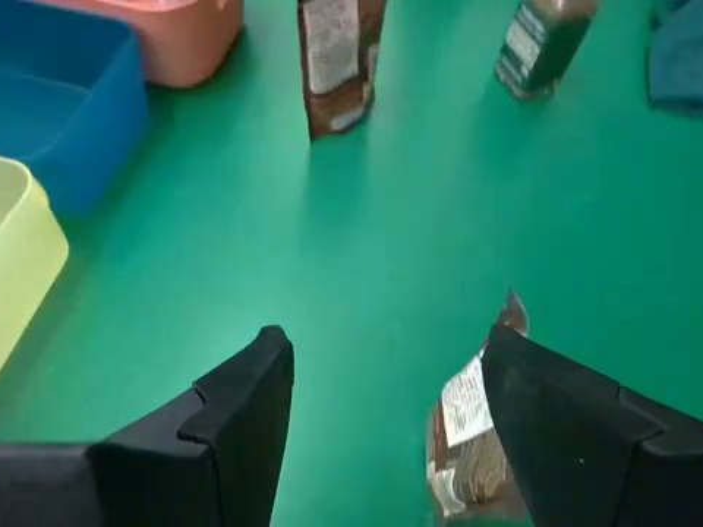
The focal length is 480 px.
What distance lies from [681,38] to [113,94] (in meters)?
0.463

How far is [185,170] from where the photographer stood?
0.339 meters

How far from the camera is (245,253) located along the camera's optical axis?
1.018 ft

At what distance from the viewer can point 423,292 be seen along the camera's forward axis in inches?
12.04

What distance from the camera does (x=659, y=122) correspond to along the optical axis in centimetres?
39.4

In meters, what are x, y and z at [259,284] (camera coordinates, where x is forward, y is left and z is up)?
(0.301, 0.058, -0.014)

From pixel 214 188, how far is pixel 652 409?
309 mm

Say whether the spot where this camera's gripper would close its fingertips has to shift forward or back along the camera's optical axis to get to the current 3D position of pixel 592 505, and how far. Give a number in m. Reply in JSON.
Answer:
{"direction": "back", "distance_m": 0.043}

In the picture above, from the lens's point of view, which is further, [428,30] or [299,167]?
[428,30]

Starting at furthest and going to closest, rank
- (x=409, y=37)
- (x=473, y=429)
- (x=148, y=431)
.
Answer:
(x=409, y=37)
(x=473, y=429)
(x=148, y=431)

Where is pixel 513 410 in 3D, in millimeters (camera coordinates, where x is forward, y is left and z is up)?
(89, -30, -28)

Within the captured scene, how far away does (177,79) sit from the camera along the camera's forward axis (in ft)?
1.175

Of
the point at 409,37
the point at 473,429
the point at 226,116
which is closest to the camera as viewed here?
the point at 473,429

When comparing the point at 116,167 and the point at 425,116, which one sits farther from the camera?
the point at 425,116

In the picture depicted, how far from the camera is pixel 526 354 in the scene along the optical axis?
0.087 meters

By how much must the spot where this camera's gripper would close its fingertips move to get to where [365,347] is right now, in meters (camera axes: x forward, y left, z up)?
(0.176, 0.000, -0.031)

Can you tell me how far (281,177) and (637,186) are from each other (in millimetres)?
267

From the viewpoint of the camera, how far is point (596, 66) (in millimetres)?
422

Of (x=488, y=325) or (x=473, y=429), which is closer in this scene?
(x=473, y=429)

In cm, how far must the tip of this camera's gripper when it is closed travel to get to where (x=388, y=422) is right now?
17.2

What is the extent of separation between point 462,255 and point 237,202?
6.21 inches

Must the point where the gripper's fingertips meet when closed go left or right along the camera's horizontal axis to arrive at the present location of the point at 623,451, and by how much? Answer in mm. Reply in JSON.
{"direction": "right", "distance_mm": 26}

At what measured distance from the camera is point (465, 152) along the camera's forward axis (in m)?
0.364

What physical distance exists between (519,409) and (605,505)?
0.079ft

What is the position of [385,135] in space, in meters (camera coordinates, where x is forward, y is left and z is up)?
(0.367, -0.026, 0.099)

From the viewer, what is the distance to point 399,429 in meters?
0.264

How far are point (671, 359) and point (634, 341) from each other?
0.076 ft
